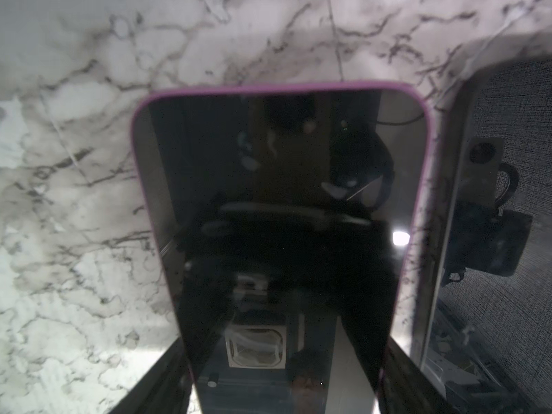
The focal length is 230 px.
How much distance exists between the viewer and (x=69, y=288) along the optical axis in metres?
0.087

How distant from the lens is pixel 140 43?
0.066m

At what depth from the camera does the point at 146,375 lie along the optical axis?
67 millimetres

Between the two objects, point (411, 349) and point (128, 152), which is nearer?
point (128, 152)

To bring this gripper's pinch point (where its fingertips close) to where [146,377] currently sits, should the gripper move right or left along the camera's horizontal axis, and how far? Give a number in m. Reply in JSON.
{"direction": "left", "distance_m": 0.038}

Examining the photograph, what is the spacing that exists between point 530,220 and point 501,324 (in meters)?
0.040

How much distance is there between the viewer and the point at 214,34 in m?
0.066

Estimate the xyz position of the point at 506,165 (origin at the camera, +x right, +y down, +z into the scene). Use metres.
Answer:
(0.069, -0.012, 0.068)

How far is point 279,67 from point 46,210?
0.088m

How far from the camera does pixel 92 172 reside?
7.5cm

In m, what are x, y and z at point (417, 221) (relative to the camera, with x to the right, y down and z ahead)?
(0.052, 0.005, 0.083)

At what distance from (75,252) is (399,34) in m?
0.124

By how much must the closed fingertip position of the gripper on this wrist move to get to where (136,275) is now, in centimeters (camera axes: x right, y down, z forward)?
(-5.3, -2.9, -0.6)

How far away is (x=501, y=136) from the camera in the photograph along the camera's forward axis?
0.216 ft

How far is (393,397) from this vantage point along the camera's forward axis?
0.065 metres

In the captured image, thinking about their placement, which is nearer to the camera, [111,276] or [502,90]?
[502,90]

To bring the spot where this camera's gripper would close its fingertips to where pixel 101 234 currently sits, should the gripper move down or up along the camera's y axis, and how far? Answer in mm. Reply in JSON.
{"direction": "up", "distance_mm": 44}

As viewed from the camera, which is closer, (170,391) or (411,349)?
(170,391)

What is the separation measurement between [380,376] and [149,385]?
0.069m

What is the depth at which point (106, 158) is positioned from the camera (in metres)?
0.074

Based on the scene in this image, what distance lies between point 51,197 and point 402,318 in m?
0.137

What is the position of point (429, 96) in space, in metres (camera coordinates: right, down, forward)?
(0.047, -0.032, 0.072)

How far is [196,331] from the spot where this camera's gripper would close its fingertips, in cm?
3.4

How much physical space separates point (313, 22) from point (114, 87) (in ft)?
0.196

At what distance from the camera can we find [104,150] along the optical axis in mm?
74
